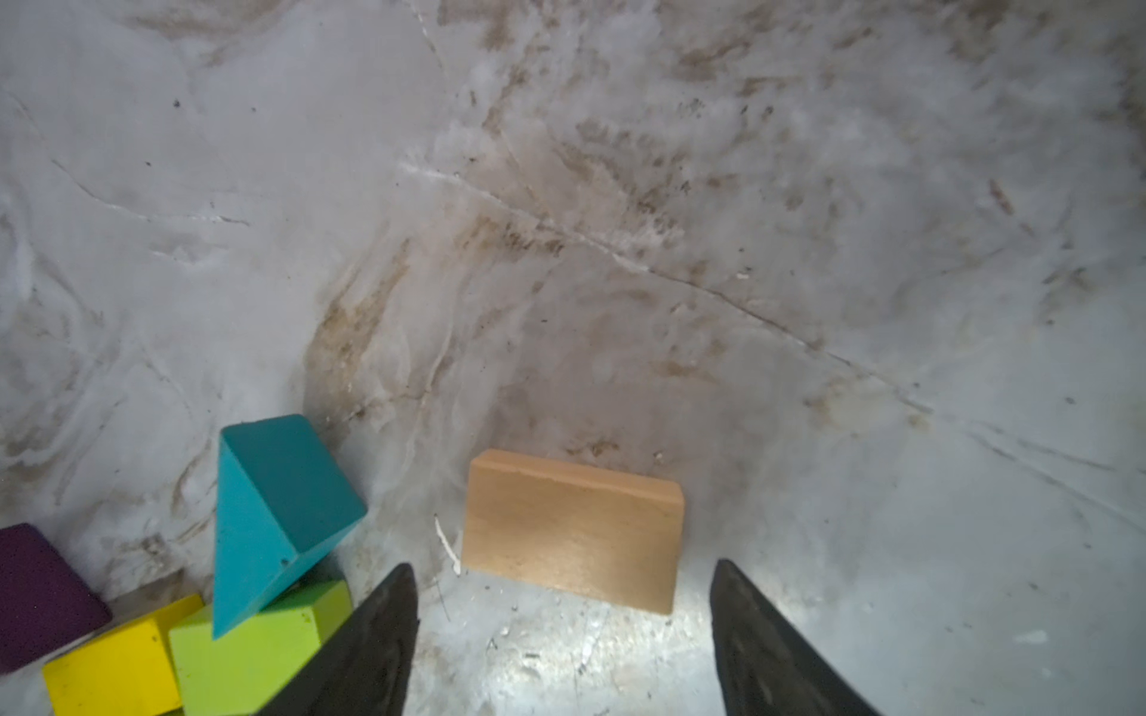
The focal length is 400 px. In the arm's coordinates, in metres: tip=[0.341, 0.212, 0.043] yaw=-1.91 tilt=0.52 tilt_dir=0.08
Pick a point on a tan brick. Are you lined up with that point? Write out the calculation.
Tan brick: at (573, 533)
Spot straight below the gripper: (578, 558)
Gap right in the picture ≈ -0.002 m
Gap up in the picture ≈ 0.006 m
Picture right, in the arm's axes = (cos(yaw), sin(yaw)) = (cos(-1.91), sin(-1.91)) = (-0.333, -0.943)
Picture up, in the arm's axes = (-sin(yaw), cos(yaw)) = (0.943, -0.333)
Move = gap right × picture right + gap up × picture up = -0.002 × (-0.333, -0.943) + 0.006 × (0.943, -0.333) = (0.006, 0.000) m
Target = tip + move = (0.341, 0.212) + (0.006, 0.000) = (0.347, 0.212) m
Length of the move = √(0.006² + 0.000²) = 0.006 m
Lined up (within 0.02 m)? 0.006 < 0.02, so yes
